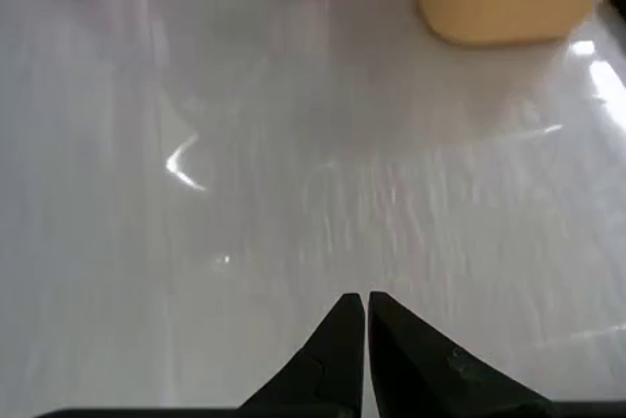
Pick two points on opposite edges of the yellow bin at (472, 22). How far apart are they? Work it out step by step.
Real span ≈ 10.5 cm
Opposite edges: (427, 22), (580, 22)
Apparent span = 580 - 427 = 153 px
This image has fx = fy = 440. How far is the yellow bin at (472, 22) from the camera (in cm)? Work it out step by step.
Depth = focal length * real span / apparent span = 440 * 10.5 / 153 = 30.2 cm
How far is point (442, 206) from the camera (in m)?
0.253
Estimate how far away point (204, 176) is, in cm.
25.3
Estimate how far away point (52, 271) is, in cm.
22.4
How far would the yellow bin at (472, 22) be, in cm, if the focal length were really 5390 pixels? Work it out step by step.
Depth = focal length * real span / apparent span = 5390 * 10.5 / 153 = 369.9 cm
